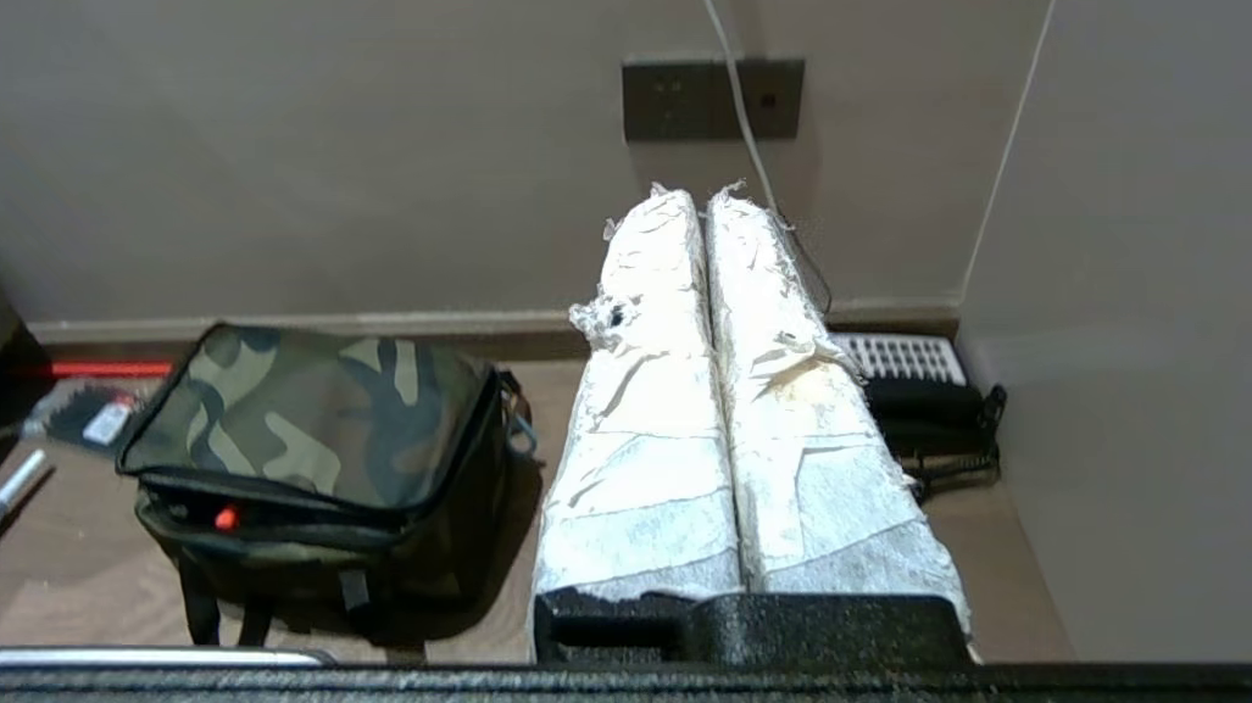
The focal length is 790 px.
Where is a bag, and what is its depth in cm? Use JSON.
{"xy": [317, 451], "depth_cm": 71.8}
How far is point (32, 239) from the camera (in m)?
0.912
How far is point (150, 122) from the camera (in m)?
0.814
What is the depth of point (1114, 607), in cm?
67.3
